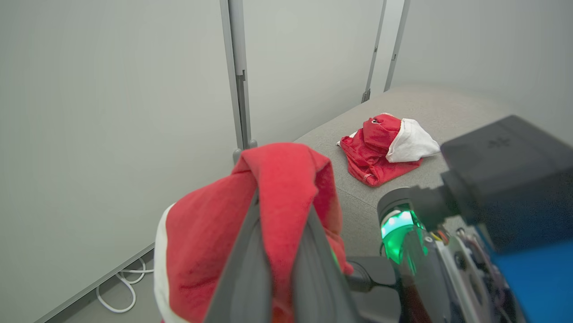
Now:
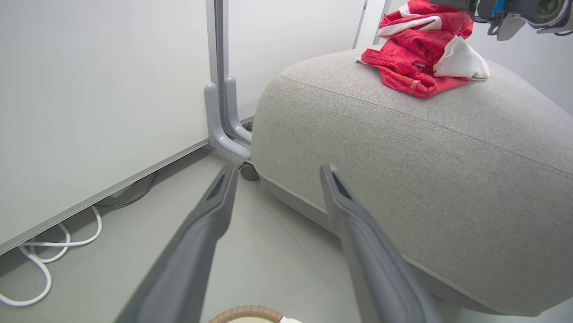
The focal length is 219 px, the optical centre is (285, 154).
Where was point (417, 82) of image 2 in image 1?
[367, 176]
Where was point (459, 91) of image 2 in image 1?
[405, 177]
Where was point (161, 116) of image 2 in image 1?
[203, 179]
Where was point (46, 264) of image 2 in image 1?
[132, 285]
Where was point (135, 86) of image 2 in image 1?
[187, 165]
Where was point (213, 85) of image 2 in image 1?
[239, 150]
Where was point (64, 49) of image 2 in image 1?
[146, 154]
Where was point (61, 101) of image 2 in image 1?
[144, 184]
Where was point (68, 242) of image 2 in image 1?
[144, 270]
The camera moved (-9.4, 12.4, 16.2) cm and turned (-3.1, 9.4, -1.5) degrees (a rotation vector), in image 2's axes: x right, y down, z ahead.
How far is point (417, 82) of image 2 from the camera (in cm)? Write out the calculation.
Match in image 1: (367, 176)
Lens distortion: small
With the camera's turn undone = (367, 176) rotated by (3.1, -9.4, 1.5) degrees = (327, 165)
Parallax in x = 327 − 417 = -90 px
Pixels from centre = 327 − 285 = 42 px
Depth = (focal length × move right − pixels from centre × move ahead) ÷ parallax = (219 × (-9.4) − 42 × 16.2) ÷ (-90) = (-2058.6 − 680.4) ÷ (-90) = -2739 ÷ (-90) = 30.4 cm
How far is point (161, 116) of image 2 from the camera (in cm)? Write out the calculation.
Match in image 1: (203, 179)
Lens distortion: small
With the camera's turn undone = (203, 179) rotated by (3.1, -9.4, 1.5) degrees = (159, 166)
Parallax in y = 166 − 116 = 50 px
Pixels from centre = 166 − 154 = 12 px
Depth = (focal length × move down − pixels from centre × move ahead) ÷ parallax = (219 × 12.4 − 12 × 16.2) ÷ 50 = (2715.6 − 194.4) ÷ 50 = 2521.2 ÷ 50 = 50.4 cm
